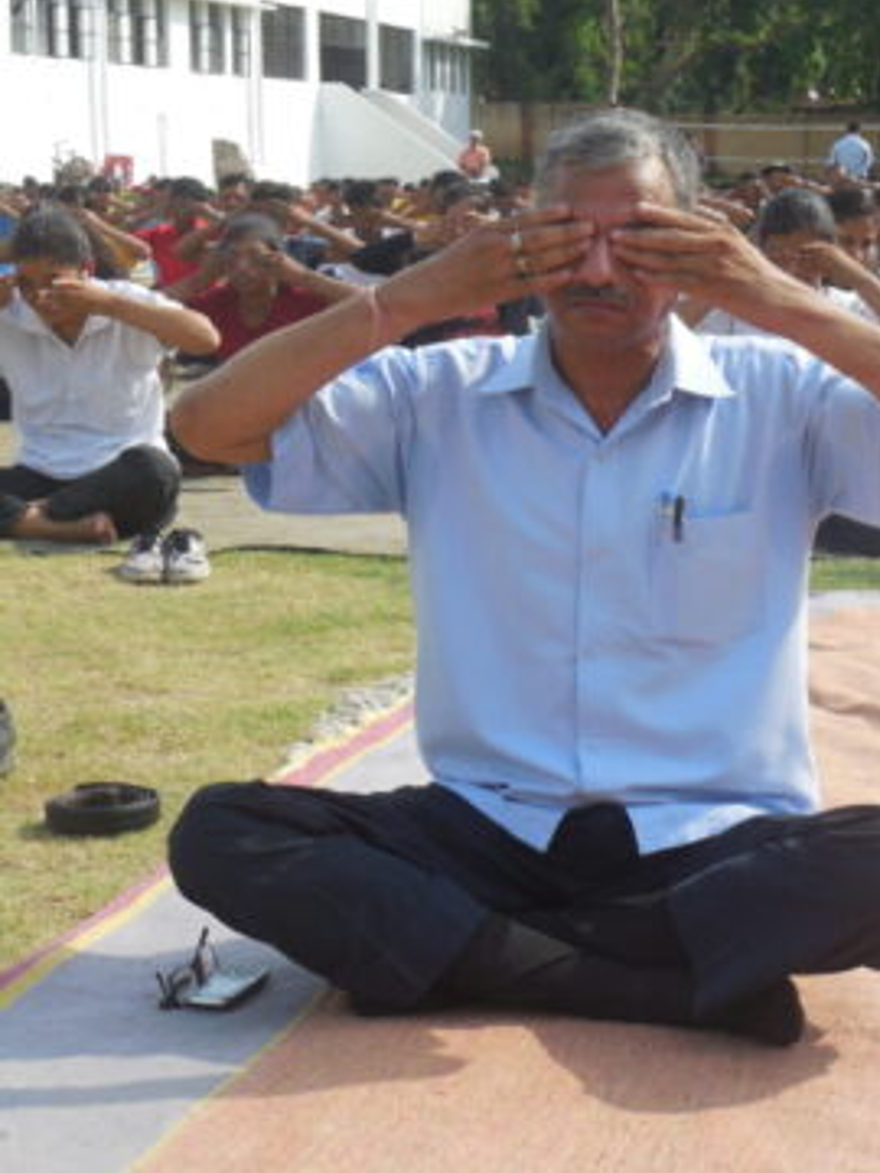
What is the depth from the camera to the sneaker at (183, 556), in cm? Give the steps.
Edge pixels: (186, 528), (186, 585)
Real size across the view: about 11.6 cm
Apparent size = 585 - 528 = 57 px
Focal length: about 2980 px
Distance = focal length * real size / apparent size = 2980 * 11.6 / 57 = 606.5 cm
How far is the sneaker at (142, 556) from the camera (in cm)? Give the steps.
Edge pixels: (140, 537), (140, 585)
Real size across the view: about 9.6 cm
Apparent size = 585 - 537 = 48 px
Distance = focal length * real size / apparent size = 2980 * 9.6 / 48 = 596.0 cm
